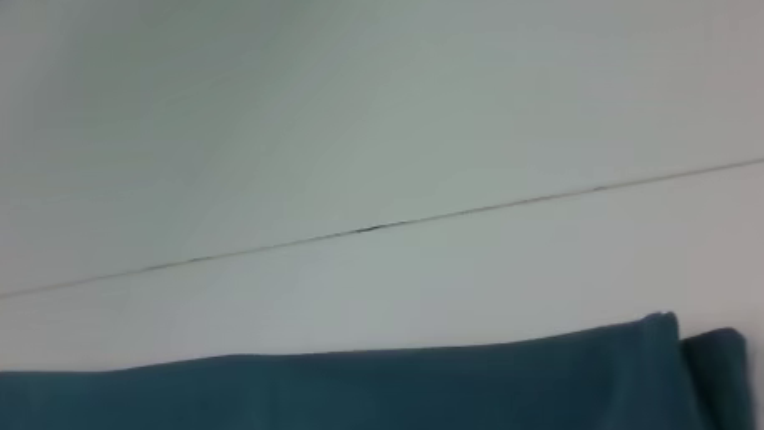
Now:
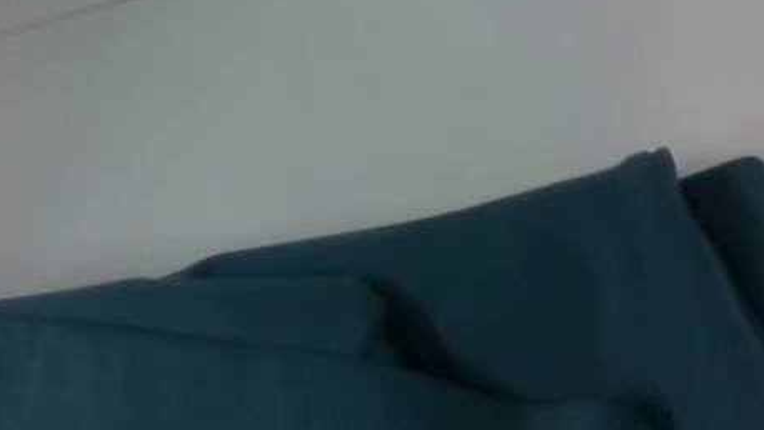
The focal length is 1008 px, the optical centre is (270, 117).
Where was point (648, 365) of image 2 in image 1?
out of view
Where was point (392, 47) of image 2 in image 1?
[319, 321]
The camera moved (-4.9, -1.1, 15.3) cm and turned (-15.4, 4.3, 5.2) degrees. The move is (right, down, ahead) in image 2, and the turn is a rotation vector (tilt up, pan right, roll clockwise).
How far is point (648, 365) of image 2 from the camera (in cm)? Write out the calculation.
In image 1: out of view, so can't triangulate
Depth ~ 20.3 cm
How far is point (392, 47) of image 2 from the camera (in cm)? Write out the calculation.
In image 1: (319, 321)
Lens distortion: small
Corrected for the turn = (319, 321) rotated by (15.4, -4.3, -5.2) degrees = (248, 46)
Shift in x = 248 - 392 = -144 px
Pixels from centre = 248 - 270 = -22 px
Depth = (focal length * move right - pixels from centre * move ahead) / shift = (1008 * (-4.9) - (-22) * 15.3) / (-144) = (-4939.2 - (-336.6)) / (-144) = -4602.6 / (-144) = 32.0 cm
